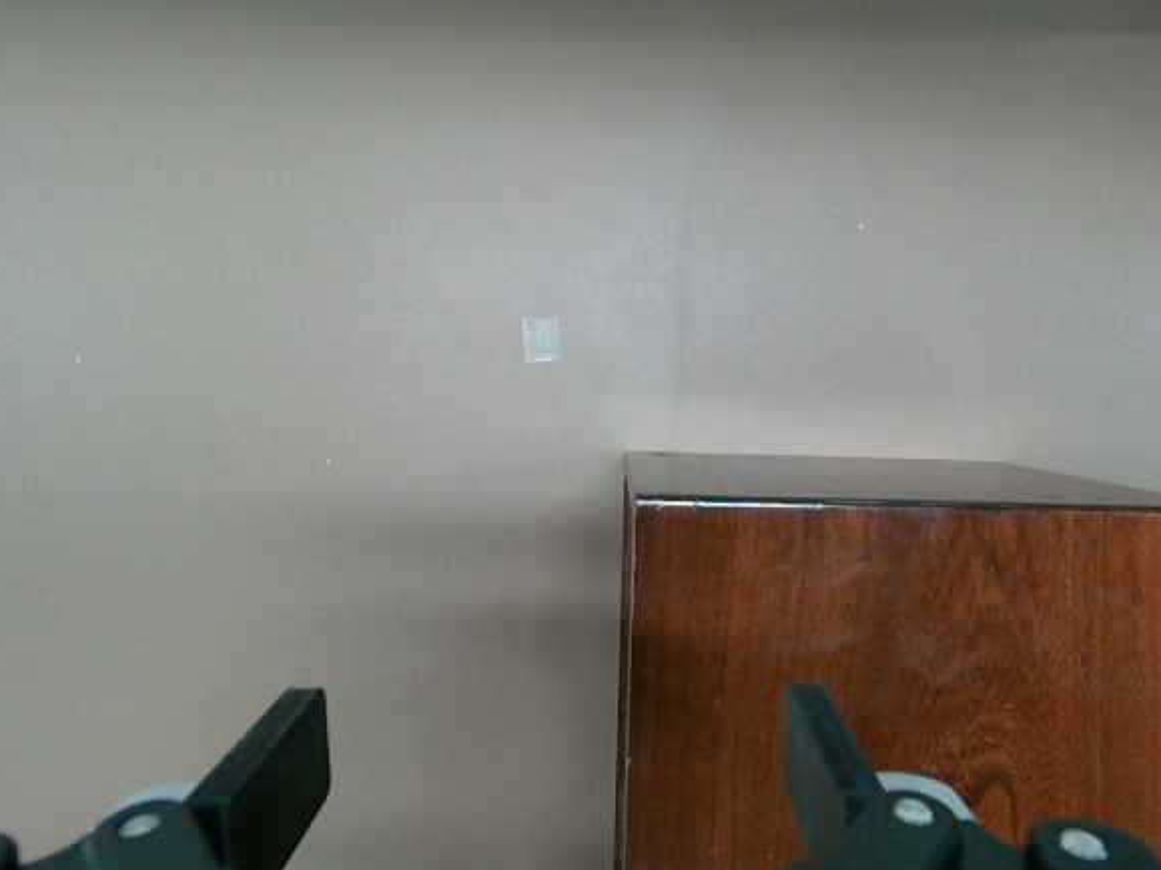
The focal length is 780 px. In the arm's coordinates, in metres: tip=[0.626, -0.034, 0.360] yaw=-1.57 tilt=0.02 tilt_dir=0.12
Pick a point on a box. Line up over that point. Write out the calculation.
Box: pixel (921, 672)
Where the gripper would land: (593, 476)
Gap right in the picture: about 0.140 m
Gap up in the picture: about -0.057 m
Picture right, in the arm's axes = (cos(yaw), sin(yaw)) = (cos(-1.57), sin(-1.57)) = (0.001, -1.000)
Picture up, in the arm's axes = (-sin(yaw), cos(yaw)) = (1.000, 0.001)
Move = gap right * picture right + gap up * picture up = 0.140 * (0.001, -1.000) + (-0.057) * (1.000, 0.001) = (-0.057, -0.140) m
New position = tip + move = (0.626, -0.034) + (-0.057, -0.140) = (0.569, -0.174) m
Distance to move = sqrt((-0.057)^2 + (-0.140)^2) = 0.151 m
Lined up already (within 0.02 m)? 0.151 >= 0.02, so no
